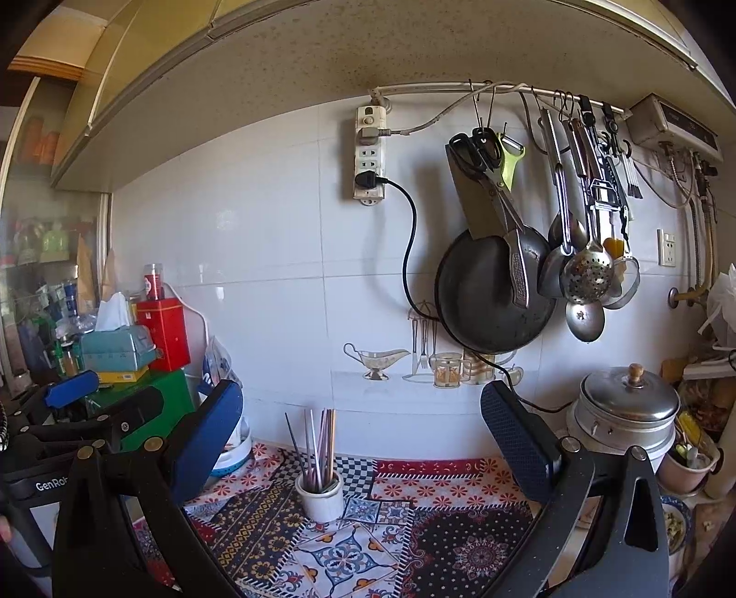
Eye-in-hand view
**I'd like the distance from the camera to the pan at [492, 295].
[A] 25.2 centimetres
[B] 15.0 centimetres
[C] 71.2 centimetres
[D] 42.4 centimetres**
[D] 42.4 centimetres

**From the camera, how far is the cup at [321, 499]?
[A] 75.4 centimetres
[B] 42.4 centimetres**
[B] 42.4 centimetres

**I want to know how far the surface at [186, 213] is from the camera.
[A] 63.2 centimetres
[B] 29.6 centimetres**
[A] 63.2 centimetres

**Tell me how far into the scene the scissors at [488, 170] sits, measured from the camera.
[A] 19.8 centimetres
[B] 36.6 centimetres
[C] 10.7 centimetres**
[B] 36.6 centimetres

**Which sits closer to the camera, the surface at [319, 129] or the surface at [185, 340], in this frame?
[A] the surface at [319, 129]
[B] the surface at [185, 340]**
[A] the surface at [319, 129]

**What distance separates the cup at [321, 499] from the pan at [492, 295]?
[A] 99.2 centimetres
[B] 21.9 centimetres
[C] 46.6 centimetres
[D] 211.1 centimetres**
[C] 46.6 centimetres

**how far away is the surface at [206, 93] from the camera in this shot
[A] 277.1 centimetres
[B] 141.9 centimetres
[C] 37.2 centimetres
[D] 72.7 centimetres**
[C] 37.2 centimetres

**I'd like the distance from the camera to the surface at [550, 109].
[A] 36.0 centimetres
[B] 11.1 centimetres
[C] 6.2 centimetres
[D] 20.0 centimetres**
[A] 36.0 centimetres

